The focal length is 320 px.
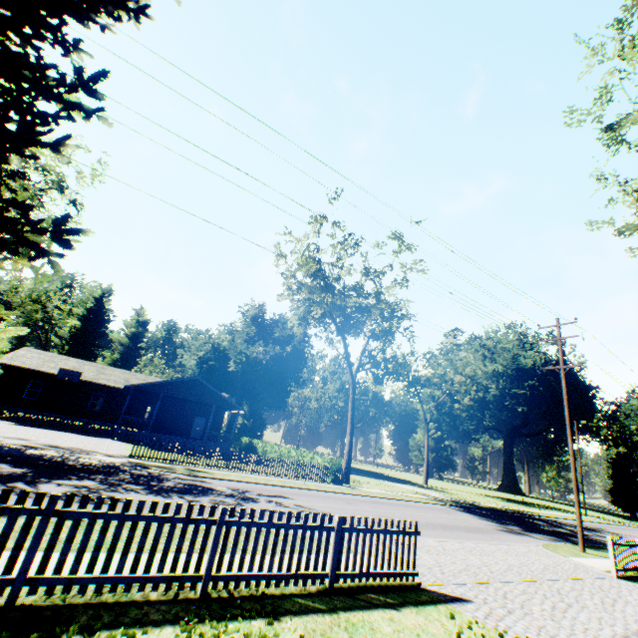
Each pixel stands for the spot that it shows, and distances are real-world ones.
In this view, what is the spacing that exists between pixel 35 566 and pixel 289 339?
1787 inches

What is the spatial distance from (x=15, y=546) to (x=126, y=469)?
1229 cm

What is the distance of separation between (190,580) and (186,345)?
50.6 meters

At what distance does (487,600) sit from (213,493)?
1008 cm

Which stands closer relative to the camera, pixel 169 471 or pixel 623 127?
pixel 169 471

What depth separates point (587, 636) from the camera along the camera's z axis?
636cm

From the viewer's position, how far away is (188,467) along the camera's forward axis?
1877 cm

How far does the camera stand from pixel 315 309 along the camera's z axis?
1134 inches

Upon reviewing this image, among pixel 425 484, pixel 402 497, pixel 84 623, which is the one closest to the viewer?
pixel 84 623

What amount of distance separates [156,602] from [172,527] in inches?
37.1

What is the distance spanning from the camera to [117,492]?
10.5 m

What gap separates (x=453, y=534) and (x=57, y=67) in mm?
19225

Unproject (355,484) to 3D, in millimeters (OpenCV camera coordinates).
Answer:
(3101, 14146, 27188)

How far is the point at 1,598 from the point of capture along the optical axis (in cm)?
418

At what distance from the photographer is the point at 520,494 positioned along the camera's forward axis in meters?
67.3

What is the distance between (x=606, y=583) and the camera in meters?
10.6

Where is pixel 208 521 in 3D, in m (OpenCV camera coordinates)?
(-1.90, 3.51, 5.51)

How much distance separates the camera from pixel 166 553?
5145 mm

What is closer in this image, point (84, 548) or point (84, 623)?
point (84, 623)

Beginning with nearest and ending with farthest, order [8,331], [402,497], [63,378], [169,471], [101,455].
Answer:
[8,331] → [169,471] → [101,455] → [402,497] → [63,378]

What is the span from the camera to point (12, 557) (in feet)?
14.1

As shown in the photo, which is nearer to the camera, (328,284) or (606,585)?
(606,585)

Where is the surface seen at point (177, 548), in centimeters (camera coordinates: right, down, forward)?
(-231, 377, 523)
